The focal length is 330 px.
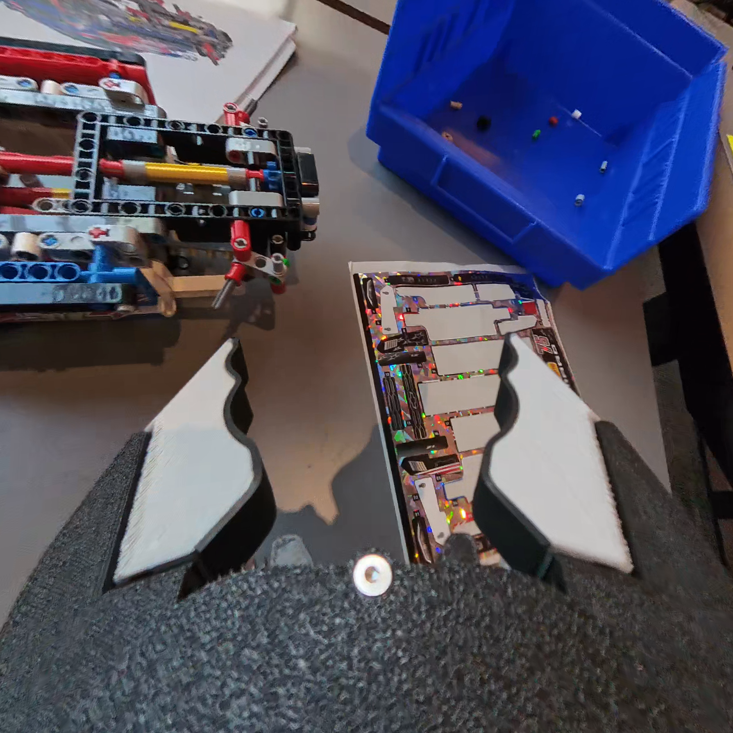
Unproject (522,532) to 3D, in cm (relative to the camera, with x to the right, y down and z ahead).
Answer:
(3.0, 3.2, 6.3)

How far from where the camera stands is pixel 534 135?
339 mm

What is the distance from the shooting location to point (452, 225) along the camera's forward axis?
273 millimetres

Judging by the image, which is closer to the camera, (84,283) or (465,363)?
(84,283)

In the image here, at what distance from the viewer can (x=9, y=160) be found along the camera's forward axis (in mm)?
130

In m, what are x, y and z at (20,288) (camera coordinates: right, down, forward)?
(-0.121, -0.028, 0.119)

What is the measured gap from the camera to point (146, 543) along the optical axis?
0.061 meters

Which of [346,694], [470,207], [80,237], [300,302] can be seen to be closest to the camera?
[346,694]

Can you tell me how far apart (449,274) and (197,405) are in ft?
0.693

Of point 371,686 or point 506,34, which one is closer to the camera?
point 371,686

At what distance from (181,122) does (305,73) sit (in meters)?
0.210

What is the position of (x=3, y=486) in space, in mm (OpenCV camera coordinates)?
(-157, 52, 149)

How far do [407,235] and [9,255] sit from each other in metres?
0.219

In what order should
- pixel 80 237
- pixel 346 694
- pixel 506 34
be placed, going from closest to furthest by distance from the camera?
pixel 346 694
pixel 80 237
pixel 506 34

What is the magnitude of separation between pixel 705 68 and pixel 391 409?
45.4 centimetres

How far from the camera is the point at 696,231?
0.288 meters

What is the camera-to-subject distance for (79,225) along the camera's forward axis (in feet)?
0.415

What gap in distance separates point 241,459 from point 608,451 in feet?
0.283

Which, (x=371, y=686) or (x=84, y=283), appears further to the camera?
(x=84, y=283)

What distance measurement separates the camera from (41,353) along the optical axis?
170 mm

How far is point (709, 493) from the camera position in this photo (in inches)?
43.33

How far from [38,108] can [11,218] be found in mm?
58

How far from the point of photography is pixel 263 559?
0.533 feet
